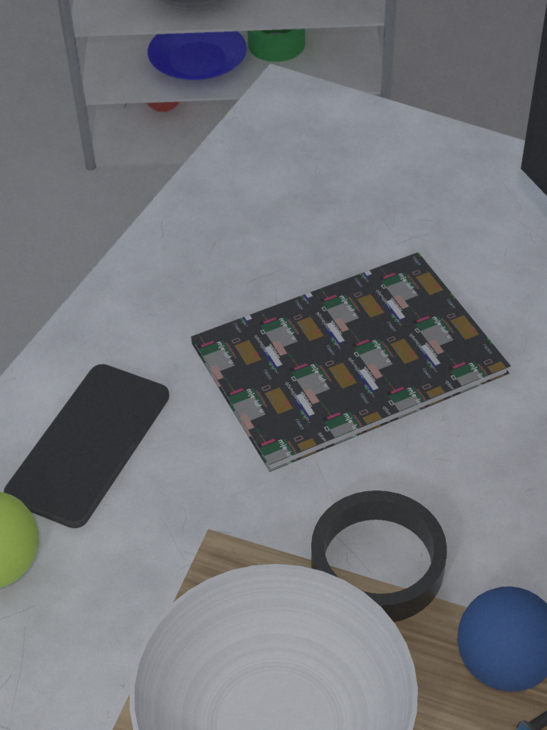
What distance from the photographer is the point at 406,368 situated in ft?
3.365

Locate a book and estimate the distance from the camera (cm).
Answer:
(347,359), 103.3 cm

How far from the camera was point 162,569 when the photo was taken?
36.27 inches

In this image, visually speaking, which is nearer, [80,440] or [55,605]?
[55,605]

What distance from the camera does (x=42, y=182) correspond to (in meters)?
2.404

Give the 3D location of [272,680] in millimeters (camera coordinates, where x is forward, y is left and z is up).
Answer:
(858, 1, -208)

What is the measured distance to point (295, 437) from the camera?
983 millimetres

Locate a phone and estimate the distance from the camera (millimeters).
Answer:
(87,445), 985 millimeters

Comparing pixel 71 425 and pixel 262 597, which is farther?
pixel 71 425

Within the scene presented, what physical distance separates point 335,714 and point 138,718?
133mm

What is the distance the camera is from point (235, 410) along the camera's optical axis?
101.3 centimetres

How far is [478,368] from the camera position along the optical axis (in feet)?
3.359

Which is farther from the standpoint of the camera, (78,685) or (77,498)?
(77,498)

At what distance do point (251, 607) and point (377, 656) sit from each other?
0.090m

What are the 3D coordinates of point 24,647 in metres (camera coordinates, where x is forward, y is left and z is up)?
(0.883, 0.169, -0.192)

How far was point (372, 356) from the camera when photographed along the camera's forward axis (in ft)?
3.396

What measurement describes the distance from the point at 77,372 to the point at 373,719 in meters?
0.381

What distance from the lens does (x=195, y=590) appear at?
845 mm

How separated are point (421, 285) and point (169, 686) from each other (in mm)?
416
